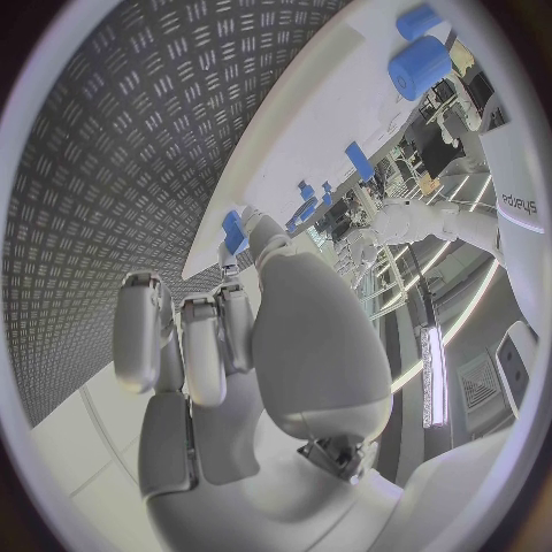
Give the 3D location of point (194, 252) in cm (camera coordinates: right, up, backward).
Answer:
(-7.0, 1.8, -13.2)

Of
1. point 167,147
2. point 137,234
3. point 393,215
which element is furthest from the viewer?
point 393,215

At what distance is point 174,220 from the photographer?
87 mm

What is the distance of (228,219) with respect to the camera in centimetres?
11.9

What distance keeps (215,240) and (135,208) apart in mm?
89

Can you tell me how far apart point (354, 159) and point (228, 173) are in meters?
0.131

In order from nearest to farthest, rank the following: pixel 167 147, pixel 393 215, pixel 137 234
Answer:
pixel 167 147 → pixel 137 234 → pixel 393 215

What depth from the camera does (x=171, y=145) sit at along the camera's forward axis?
5.0 centimetres

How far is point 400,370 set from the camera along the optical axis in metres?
1.725

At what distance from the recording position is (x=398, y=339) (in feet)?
6.624

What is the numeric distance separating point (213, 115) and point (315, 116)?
0.053 metres

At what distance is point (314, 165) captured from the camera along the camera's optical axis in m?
0.124

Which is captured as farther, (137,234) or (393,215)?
(393,215)

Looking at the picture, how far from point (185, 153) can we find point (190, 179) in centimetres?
1.6

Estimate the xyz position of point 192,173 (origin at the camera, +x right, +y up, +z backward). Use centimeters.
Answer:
(-4.2, 4.5, -7.0)

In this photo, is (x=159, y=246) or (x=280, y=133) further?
(x=159, y=246)

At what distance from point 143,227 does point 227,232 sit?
0.216ft

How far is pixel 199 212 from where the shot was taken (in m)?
0.102

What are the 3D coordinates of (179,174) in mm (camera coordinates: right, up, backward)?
(-46, 42, -65)

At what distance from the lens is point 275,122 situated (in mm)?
62

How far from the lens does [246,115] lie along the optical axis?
2.45 inches

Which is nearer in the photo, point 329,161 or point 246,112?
point 246,112

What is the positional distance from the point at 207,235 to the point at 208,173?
5.2cm
